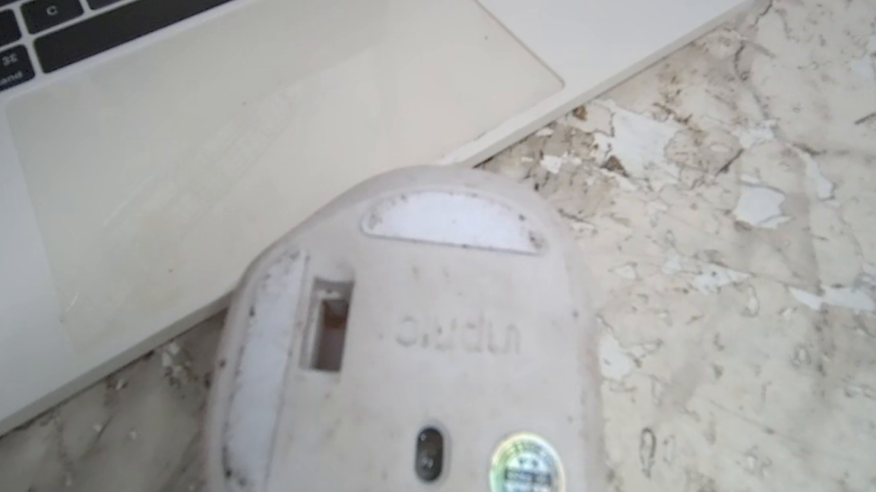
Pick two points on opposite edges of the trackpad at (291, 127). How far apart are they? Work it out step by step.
Actual size ≈ 14.1 cm
Edge pixels: (41, 232), (511, 36)
Size in pixels = √((511 − 41)² + (232 − 36)²) = 509 px
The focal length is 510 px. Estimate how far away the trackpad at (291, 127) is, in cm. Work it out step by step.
Depth = focal length × actual size / size in pixels = 510 × 14.1 / 509 = 14.1 cm
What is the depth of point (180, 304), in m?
0.12
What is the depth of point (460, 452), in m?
0.07
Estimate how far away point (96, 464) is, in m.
0.11
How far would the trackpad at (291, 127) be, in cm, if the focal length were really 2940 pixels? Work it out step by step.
Depth = focal length × actual size / size in pixels = 2940 × 14.1 / 509 = 81.4 cm
